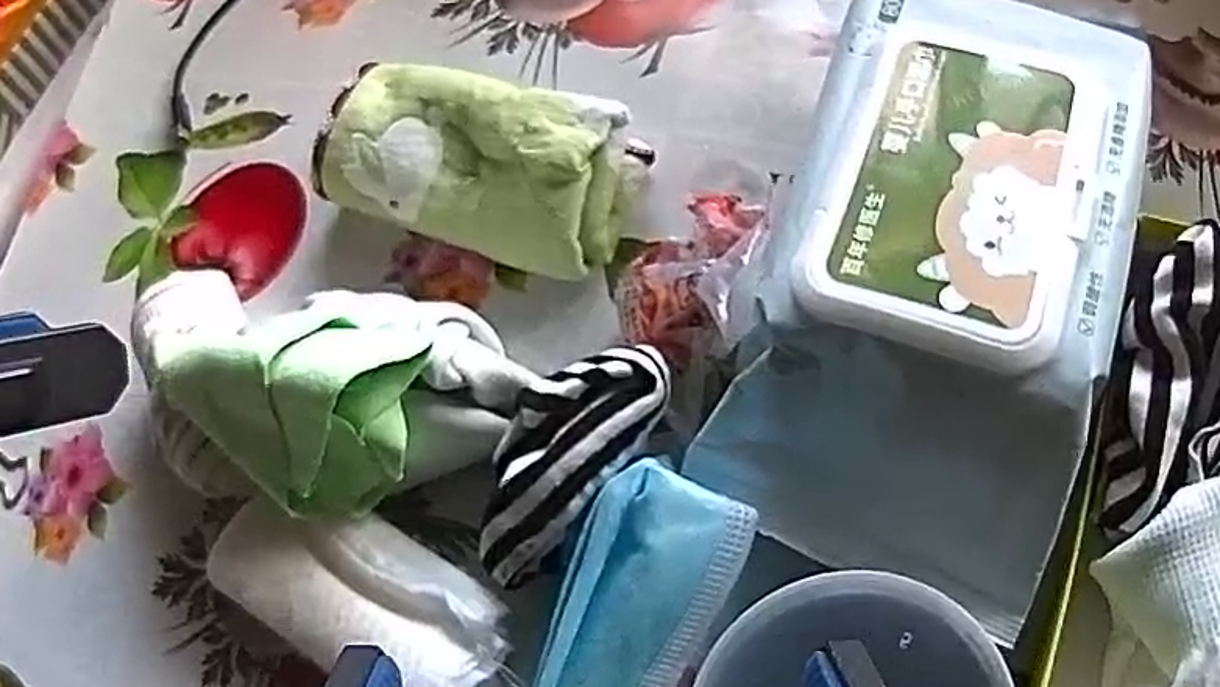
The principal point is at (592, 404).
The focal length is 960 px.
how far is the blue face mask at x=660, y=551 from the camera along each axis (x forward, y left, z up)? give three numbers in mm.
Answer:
(220, -15, -31)
